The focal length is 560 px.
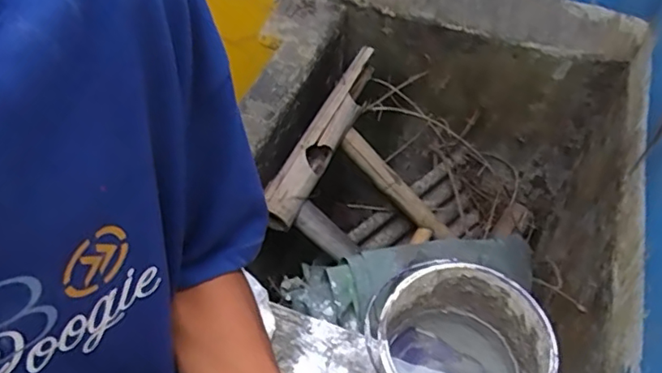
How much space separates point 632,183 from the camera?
93.2 cm

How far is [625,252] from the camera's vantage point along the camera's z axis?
0.861 m

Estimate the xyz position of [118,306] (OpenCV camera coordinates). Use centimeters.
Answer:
(-12.2, 6.8, 32.0)

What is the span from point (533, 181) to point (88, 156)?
4.933ft

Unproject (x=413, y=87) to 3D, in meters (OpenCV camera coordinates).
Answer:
(0.208, -0.252, 1.419)

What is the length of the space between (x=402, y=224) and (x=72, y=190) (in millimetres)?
1272

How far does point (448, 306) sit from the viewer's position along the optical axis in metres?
0.738

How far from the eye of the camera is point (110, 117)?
0.840 ft

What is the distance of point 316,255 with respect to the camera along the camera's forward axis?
134.1 centimetres

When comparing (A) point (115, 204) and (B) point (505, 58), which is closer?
(A) point (115, 204)

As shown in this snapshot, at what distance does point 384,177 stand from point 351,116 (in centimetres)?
18.3

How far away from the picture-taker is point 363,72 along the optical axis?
132.9 cm

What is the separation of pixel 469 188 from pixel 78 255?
1435 millimetres

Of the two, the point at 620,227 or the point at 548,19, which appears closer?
the point at 620,227

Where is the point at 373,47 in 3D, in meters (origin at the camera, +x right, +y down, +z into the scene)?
(0.105, -0.342, 1.377)

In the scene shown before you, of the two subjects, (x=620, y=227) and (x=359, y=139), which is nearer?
(x=620, y=227)

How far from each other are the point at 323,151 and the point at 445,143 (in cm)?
45.4

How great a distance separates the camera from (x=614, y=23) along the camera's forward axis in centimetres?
115.2

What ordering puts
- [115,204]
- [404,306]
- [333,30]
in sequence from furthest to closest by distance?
1. [333,30]
2. [404,306]
3. [115,204]

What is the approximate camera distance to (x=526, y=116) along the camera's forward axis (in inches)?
55.30

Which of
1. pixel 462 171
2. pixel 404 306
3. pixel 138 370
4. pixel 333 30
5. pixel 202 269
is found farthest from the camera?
pixel 462 171

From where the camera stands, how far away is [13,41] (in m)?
0.212

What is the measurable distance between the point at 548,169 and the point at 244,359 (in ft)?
4.346
